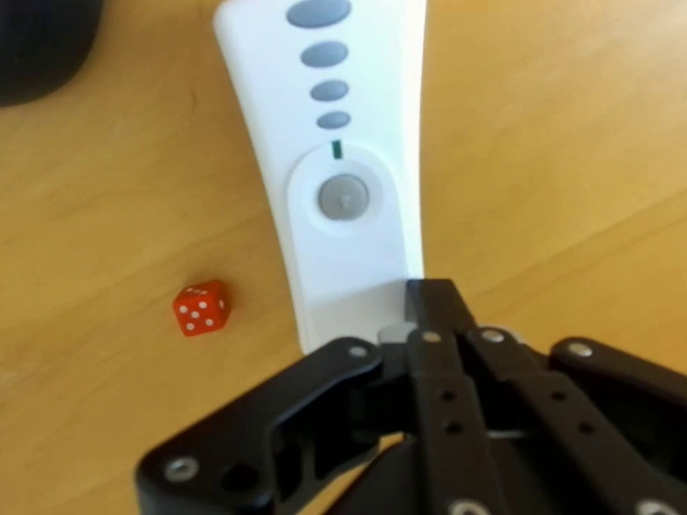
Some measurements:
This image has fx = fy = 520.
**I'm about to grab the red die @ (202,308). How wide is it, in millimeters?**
20 mm

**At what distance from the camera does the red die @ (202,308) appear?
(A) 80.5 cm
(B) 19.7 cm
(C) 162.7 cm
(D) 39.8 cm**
(B) 19.7 cm

